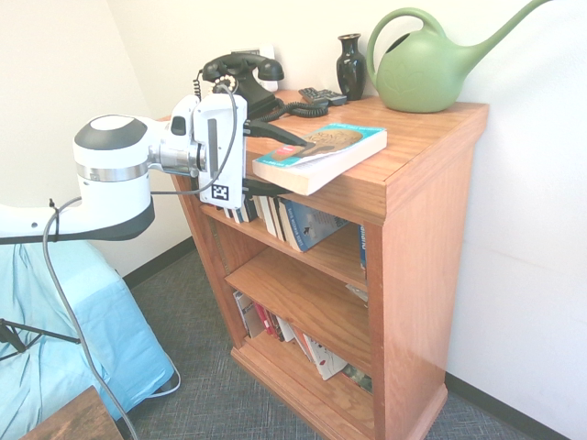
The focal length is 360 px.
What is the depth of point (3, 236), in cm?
46.6
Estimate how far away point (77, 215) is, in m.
0.523
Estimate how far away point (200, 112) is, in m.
0.533
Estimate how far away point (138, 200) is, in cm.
53.3
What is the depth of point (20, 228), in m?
0.475
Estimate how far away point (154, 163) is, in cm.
57.2
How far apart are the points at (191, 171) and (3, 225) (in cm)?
25.5
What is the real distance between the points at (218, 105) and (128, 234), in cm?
23.4
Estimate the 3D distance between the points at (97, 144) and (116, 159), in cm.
2.9
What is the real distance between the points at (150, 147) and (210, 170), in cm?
10.0
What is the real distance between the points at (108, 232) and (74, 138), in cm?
13.7
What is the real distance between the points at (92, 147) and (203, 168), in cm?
16.4
